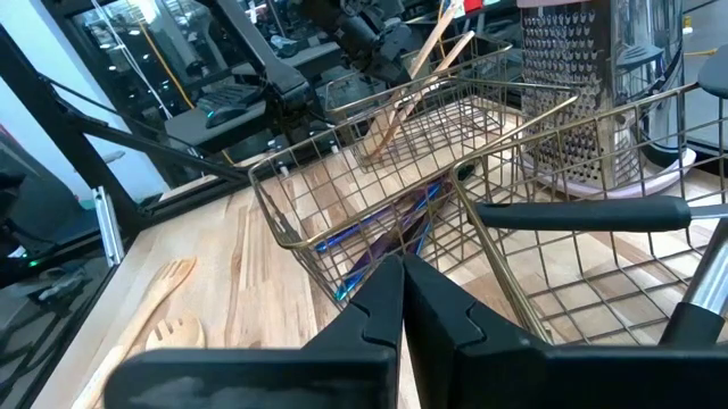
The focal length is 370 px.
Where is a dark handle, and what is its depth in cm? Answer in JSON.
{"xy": [653, 214], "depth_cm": 19.7}
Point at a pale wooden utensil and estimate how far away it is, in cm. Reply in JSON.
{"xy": [178, 333], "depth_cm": 39.8}
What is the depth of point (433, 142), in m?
0.62
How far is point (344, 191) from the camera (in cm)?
57.8
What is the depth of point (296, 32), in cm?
136.1
